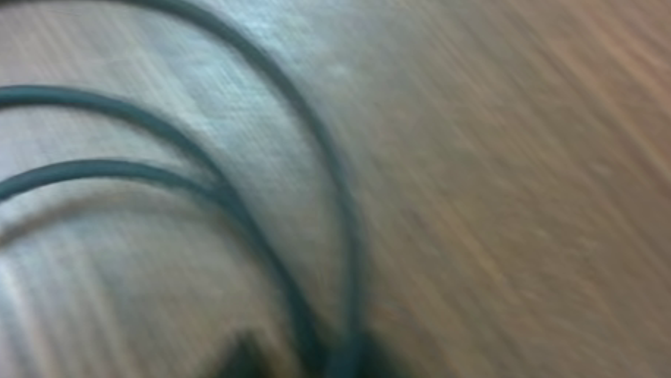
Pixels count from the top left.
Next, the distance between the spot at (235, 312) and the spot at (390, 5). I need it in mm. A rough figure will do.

83

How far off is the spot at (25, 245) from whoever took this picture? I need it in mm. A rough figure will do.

104

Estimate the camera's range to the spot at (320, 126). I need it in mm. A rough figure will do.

112

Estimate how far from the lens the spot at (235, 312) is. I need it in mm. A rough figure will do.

102

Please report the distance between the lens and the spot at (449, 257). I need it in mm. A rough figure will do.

106

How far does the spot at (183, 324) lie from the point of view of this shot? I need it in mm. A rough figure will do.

101

